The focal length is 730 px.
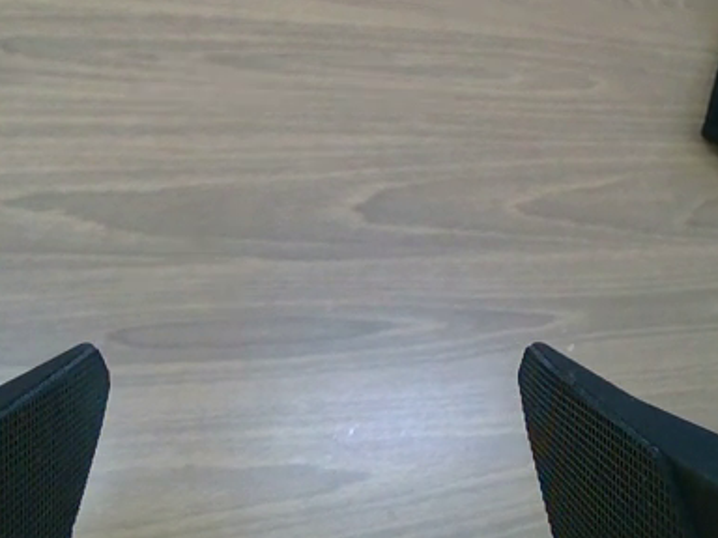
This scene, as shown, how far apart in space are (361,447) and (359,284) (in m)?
0.091

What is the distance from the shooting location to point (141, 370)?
0.367 m

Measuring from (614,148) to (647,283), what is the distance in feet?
0.317

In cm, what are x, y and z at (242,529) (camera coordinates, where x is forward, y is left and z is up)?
(36.0, 5.8, -12.9)

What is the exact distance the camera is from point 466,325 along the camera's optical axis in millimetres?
432

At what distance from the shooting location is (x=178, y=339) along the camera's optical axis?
378 mm

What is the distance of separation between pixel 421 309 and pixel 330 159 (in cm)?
10.4

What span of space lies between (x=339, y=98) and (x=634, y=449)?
1.255 feet

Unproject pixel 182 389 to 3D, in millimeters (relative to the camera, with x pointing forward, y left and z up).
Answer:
(371, 90, -61)

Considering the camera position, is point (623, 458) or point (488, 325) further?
point (488, 325)

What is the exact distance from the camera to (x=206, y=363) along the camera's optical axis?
37.8 cm

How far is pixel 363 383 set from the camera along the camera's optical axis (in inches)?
15.83

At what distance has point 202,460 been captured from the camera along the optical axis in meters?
0.364

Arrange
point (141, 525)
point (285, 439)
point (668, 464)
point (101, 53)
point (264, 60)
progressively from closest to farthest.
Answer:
1. point (668, 464)
2. point (141, 525)
3. point (285, 439)
4. point (101, 53)
5. point (264, 60)

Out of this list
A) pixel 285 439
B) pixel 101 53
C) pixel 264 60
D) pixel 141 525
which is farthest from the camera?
pixel 264 60

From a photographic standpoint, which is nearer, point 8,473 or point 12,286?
point 8,473

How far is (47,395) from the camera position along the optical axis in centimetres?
12.0

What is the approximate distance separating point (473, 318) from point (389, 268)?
0.059 metres

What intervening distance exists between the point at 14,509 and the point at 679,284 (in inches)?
18.38

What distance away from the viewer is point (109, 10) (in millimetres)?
420

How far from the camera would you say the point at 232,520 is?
1.179ft

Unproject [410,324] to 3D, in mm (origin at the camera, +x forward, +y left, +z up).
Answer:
(421, -29, -32)
